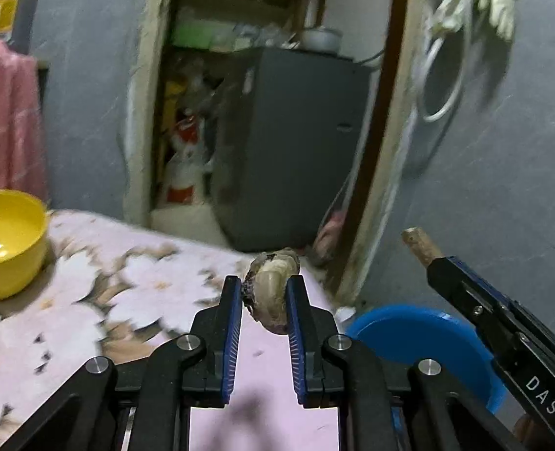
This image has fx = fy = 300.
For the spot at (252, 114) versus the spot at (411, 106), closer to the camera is the spot at (411, 106).
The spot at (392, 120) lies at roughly 816 millimeters from the camera.
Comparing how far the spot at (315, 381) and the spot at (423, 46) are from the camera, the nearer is the spot at (315, 381).
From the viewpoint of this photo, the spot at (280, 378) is 231 millimeters away.
